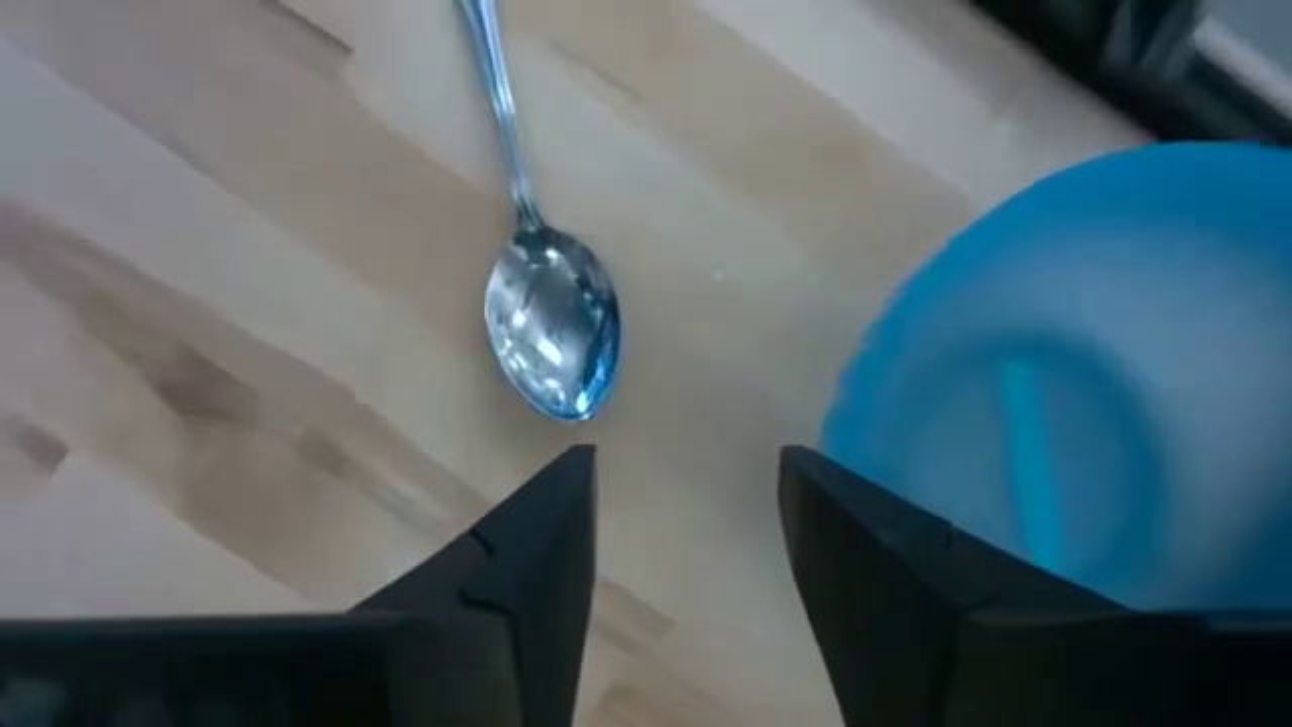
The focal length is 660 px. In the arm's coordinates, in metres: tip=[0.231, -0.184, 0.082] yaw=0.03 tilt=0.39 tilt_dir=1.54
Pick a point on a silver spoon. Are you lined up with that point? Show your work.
Silver spoon: at (546, 322)
Where the gripper would land: (667, 431)
Offset right in the image ≈ -0.037 m
Offset up in the image ≈ 0.034 m
Image right, in the arm's axes = (cos(yaw), sin(yaw)) = (cos(0.03), sin(0.03)) = (1.000, 0.030)
Image up, in the arm's axes = (-sin(yaw), cos(yaw)) = (-0.030, 1.000)
Move = offset right · image right + offset up · image up = -0.037 · (1.000, 0.030) + 0.034 · (-0.030, 1.000) = (-0.038, 0.033) m
Goal = tip + move = (0.231, -0.184) + (-0.038, 0.033) = (0.193, -0.151) m
Distance to move = √((-0.038)² + 0.033²) = 0.050 m
Lined up (within 0.02 m)? 0.050 ≥ 0.02, so no
